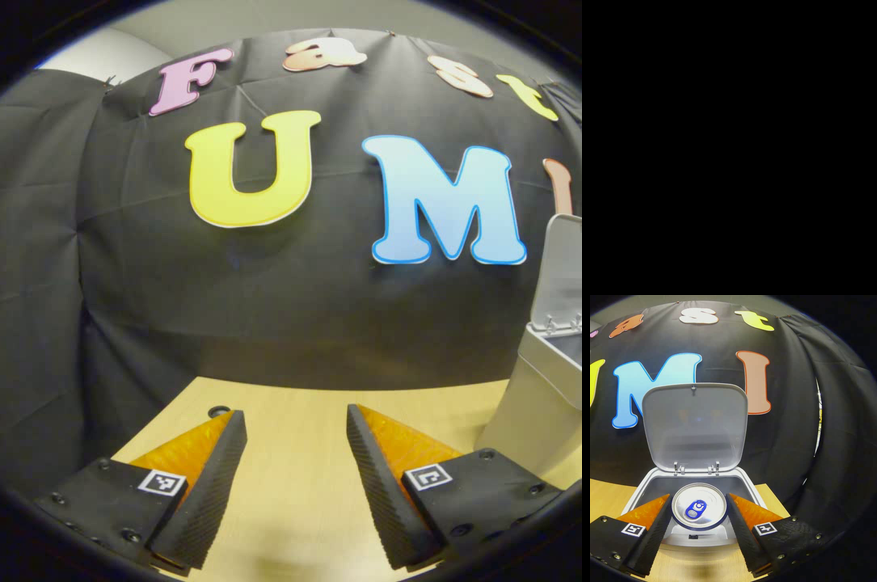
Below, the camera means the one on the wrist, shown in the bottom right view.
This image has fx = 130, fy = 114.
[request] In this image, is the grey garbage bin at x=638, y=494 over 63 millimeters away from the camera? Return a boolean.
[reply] true
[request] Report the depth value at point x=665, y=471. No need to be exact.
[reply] 243 millimeters
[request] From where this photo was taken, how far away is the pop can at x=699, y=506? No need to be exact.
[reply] 114 millimeters
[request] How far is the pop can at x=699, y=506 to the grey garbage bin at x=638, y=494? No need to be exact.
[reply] 128 millimeters
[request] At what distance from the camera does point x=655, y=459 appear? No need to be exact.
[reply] 230 millimeters
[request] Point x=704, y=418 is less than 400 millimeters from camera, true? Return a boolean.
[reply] true
